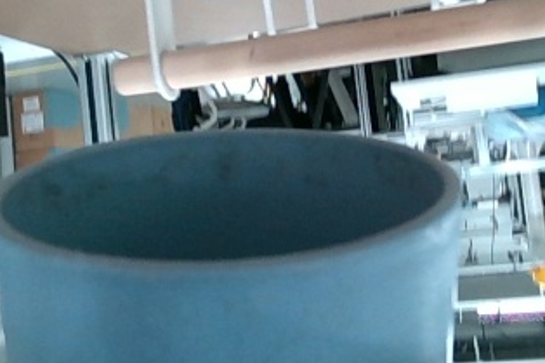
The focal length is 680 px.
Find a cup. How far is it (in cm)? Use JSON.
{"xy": [226, 299], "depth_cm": 7.7}
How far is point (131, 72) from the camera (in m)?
0.23
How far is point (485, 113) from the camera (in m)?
2.15
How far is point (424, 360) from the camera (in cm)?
9.2
